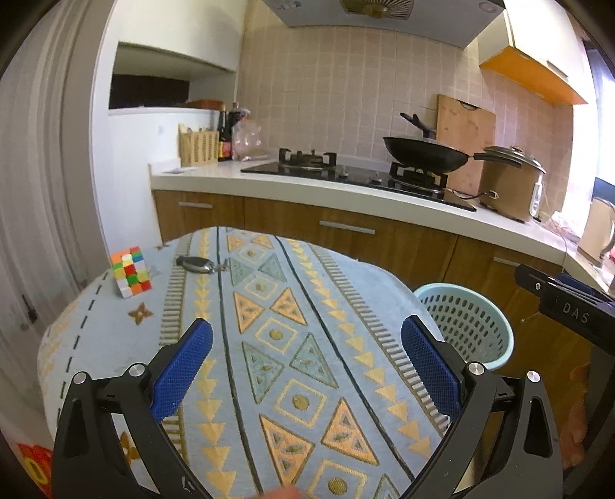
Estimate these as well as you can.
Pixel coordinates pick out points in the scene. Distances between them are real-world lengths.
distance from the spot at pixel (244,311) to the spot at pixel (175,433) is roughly 7.7in
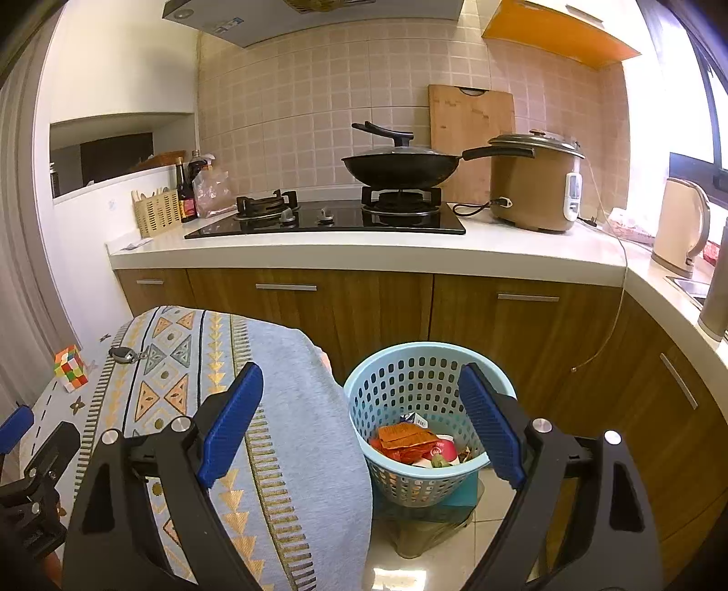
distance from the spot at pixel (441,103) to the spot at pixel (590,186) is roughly 26.9in
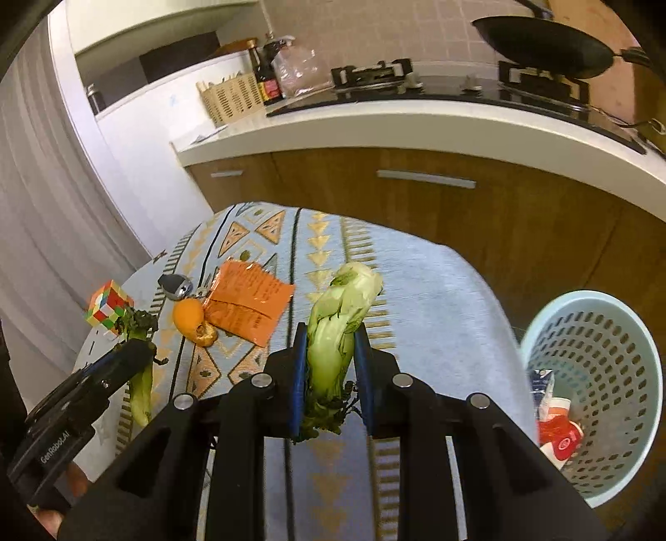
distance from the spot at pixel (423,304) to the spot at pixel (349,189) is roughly 10.8in
